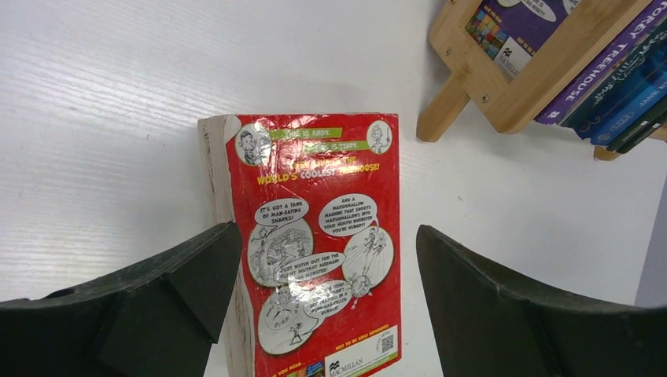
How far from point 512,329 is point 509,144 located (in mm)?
408

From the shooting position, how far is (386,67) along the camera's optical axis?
330mm

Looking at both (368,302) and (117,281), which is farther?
(368,302)

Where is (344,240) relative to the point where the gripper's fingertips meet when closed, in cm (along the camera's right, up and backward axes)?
(0.9, -1.6, -7.9)

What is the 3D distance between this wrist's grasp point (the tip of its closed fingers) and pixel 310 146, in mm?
72

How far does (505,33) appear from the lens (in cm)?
28.1

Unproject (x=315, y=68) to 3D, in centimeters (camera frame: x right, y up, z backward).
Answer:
(-2.0, 10.9, -29.9)

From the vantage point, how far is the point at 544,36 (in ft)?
0.823

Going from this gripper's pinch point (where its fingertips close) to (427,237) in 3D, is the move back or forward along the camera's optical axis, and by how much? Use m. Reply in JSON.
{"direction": "back", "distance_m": 0.020}

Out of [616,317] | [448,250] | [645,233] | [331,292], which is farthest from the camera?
[645,233]

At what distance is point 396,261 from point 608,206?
484mm

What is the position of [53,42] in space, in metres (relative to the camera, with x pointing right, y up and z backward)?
(-0.185, 0.097, -0.219)

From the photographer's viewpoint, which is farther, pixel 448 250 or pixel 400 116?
pixel 400 116

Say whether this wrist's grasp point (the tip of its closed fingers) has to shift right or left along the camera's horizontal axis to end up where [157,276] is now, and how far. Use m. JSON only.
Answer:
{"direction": "left", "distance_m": 0.041}

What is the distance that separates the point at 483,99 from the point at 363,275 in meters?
0.172

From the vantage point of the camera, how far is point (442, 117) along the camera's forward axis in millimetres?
322

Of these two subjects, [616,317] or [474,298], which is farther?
[474,298]

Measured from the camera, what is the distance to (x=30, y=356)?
0.176ft

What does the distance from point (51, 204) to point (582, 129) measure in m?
0.407

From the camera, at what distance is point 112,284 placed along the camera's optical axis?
0.263 feet

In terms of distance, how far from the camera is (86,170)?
235mm

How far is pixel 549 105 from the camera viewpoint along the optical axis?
0.252 metres

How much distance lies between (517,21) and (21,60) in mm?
353

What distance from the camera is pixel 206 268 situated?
0.369ft

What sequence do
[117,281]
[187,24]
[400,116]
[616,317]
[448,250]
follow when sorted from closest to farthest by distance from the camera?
[616,317], [117,281], [448,250], [187,24], [400,116]

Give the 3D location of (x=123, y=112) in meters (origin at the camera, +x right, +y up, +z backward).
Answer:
(-0.152, 0.057, -0.241)

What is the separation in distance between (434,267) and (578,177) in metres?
0.496
